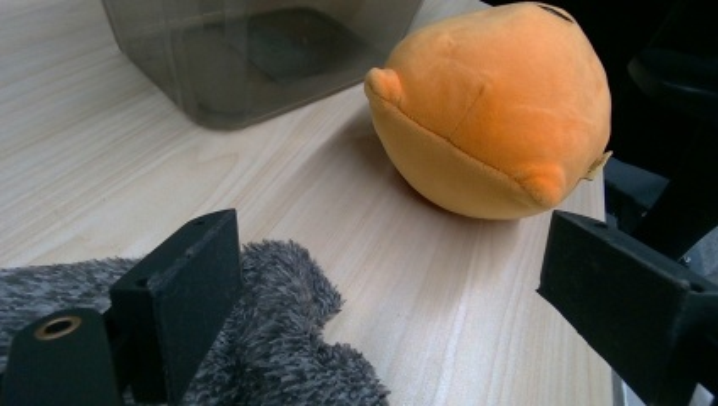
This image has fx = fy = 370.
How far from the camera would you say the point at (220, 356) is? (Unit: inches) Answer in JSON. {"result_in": 4.8}
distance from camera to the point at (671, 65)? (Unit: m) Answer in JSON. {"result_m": 0.362}
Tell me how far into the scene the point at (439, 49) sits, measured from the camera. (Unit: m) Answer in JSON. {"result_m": 0.177}
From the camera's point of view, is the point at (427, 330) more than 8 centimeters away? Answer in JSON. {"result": true}
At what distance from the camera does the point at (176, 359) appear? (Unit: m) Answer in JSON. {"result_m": 0.065}
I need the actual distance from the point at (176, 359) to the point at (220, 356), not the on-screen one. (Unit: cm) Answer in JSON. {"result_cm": 6.2}
